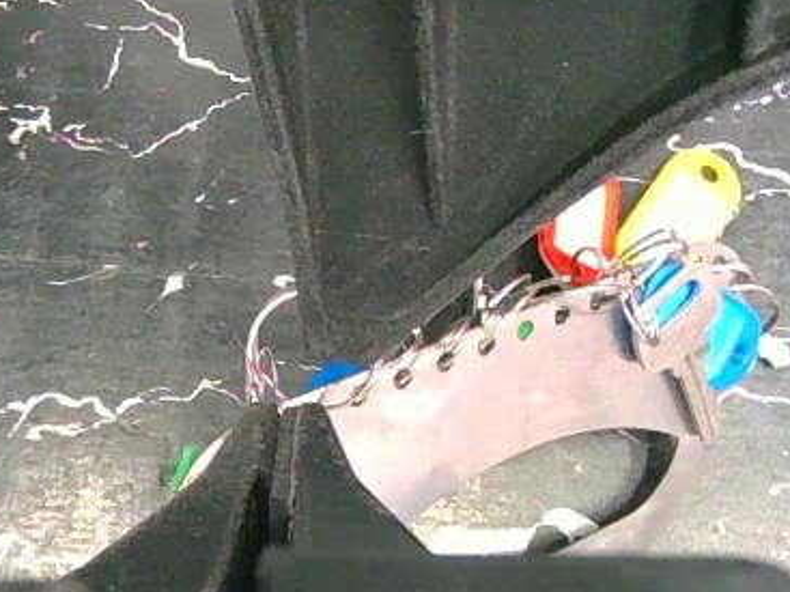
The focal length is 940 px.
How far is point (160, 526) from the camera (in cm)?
9.3
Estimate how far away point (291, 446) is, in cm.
12.0
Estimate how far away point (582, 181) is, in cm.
12.7
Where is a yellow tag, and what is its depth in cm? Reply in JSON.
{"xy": [687, 205], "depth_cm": 24.6}
